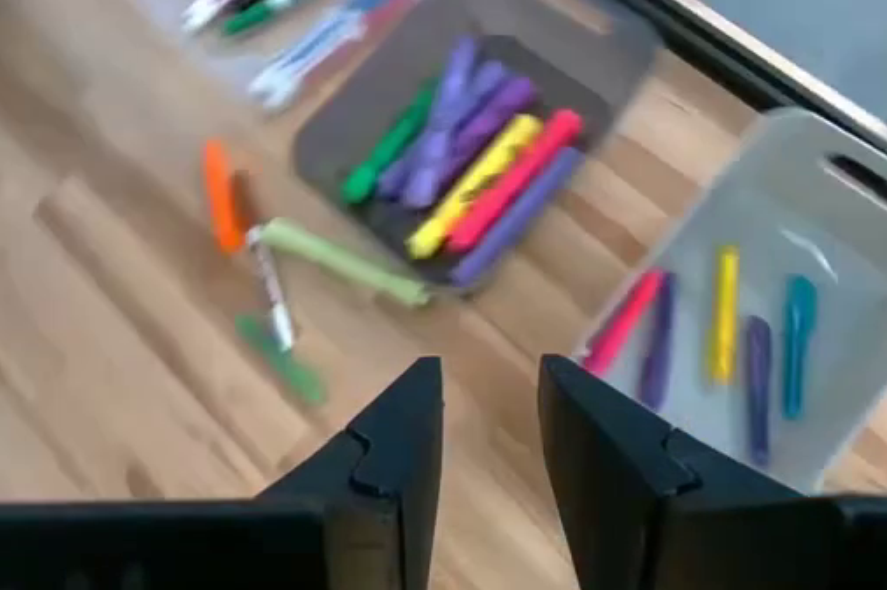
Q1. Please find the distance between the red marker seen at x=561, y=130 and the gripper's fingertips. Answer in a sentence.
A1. The straight-line distance between the gripper tips and the red marker seen at x=561, y=130 is 29.7cm.

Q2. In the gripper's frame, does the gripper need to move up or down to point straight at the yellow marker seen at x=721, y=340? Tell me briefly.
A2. Shift down.

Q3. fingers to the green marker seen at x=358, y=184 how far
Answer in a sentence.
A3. The gap from the gripper tips to the green marker seen at x=358, y=184 is around 29.8cm.

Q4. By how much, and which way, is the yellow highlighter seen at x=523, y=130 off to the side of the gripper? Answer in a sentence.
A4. Lining my fingers up with the yellow highlighter seen at x=523, y=130 takes a sideways move of 4.2cm to the right.

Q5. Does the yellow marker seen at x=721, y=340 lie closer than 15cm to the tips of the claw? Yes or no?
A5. No

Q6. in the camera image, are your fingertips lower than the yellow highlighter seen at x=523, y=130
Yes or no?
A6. Yes.

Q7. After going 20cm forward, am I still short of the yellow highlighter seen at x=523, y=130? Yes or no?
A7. Yes

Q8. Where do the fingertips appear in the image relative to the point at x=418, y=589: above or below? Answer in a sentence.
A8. The fingertips appear above the point at x=418, y=589 in the image.

